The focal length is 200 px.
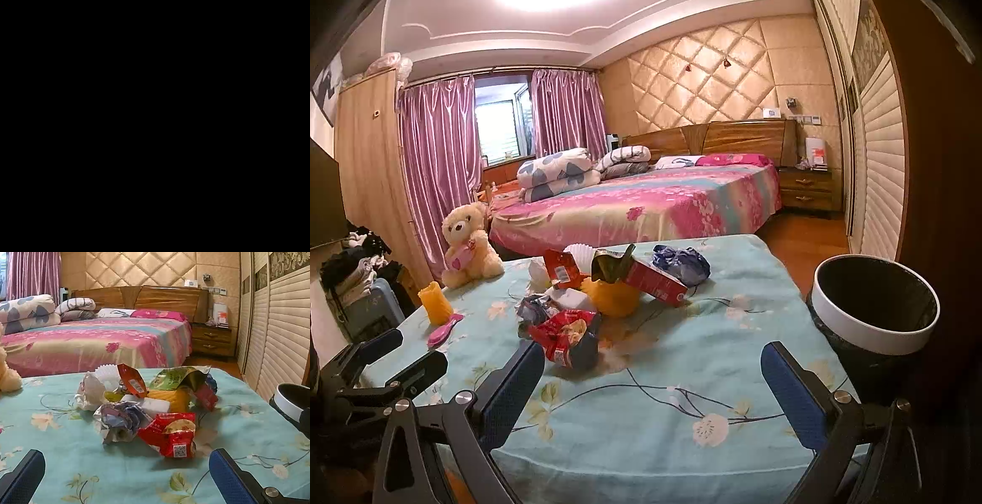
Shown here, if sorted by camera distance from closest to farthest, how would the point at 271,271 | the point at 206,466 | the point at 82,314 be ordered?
the point at 206,466, the point at 271,271, the point at 82,314

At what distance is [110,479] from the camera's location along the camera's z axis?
0.691 ft

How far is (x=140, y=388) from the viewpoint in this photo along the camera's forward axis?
335 millimetres

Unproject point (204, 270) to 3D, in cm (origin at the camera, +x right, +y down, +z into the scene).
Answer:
(65.5, -134.4, 223.2)

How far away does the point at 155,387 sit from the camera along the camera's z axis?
0.366m

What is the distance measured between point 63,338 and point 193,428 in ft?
3.213

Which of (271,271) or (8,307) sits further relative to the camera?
(8,307)

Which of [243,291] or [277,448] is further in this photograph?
[243,291]

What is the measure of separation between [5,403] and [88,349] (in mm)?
559

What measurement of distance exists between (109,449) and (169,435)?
0.291 feet

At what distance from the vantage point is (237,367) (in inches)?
82.66

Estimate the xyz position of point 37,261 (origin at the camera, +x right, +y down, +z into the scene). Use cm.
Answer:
(-164.1, -178.6, 224.6)

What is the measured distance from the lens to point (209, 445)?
0.938 ft

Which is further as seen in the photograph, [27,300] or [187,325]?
[187,325]

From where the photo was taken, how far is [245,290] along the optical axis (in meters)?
1.861

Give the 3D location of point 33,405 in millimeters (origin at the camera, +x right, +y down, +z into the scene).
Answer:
(-254, 55, 368)

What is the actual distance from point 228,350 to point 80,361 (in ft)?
5.968

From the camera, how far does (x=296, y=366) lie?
649mm

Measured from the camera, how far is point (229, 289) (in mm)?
2216

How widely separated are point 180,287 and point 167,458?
2428 millimetres

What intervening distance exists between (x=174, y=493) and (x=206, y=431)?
14.4 centimetres

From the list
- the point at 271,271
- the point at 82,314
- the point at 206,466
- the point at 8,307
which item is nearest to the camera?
the point at 206,466

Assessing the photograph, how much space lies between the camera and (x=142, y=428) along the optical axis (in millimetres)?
262
